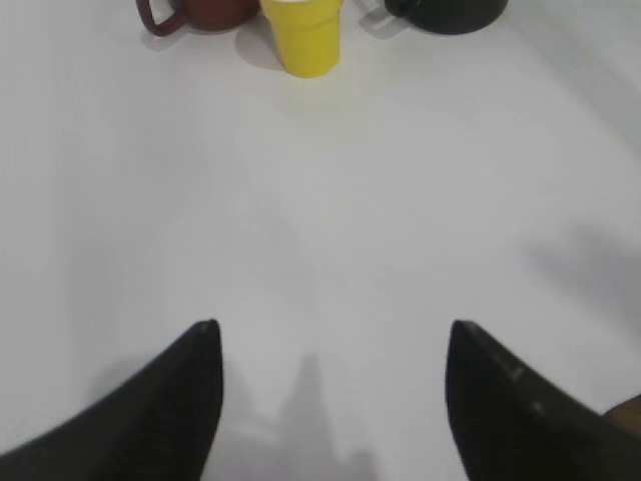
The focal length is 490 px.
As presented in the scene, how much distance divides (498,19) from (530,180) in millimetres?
162

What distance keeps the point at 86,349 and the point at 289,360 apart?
12.2cm

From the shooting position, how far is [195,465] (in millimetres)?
96

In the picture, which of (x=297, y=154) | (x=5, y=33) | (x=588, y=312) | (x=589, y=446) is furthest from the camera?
(x=5, y=33)

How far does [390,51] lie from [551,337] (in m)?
0.25

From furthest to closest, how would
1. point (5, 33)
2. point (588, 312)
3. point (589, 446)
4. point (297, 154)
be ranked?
point (5, 33)
point (297, 154)
point (588, 312)
point (589, 446)

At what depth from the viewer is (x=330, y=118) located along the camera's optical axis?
1.213 ft

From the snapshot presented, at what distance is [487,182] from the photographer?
325 mm

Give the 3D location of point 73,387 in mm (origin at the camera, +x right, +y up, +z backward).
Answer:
(-139, -92, -281)

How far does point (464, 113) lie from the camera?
1.174 ft

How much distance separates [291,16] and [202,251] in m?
0.17

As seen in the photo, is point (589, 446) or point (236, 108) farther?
point (236, 108)

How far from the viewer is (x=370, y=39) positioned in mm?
412

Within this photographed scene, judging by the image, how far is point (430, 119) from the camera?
1.176ft

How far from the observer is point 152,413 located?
0.262 feet

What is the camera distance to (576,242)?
0.972ft

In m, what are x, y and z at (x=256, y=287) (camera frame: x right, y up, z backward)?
(-0.039, -0.039, -0.302)

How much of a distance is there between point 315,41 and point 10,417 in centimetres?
30.9

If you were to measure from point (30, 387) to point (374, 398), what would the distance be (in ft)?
0.64

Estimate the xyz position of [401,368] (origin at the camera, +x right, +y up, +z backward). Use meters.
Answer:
(0.044, -0.078, -0.268)

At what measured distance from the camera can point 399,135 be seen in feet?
1.16

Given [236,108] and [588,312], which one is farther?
[236,108]
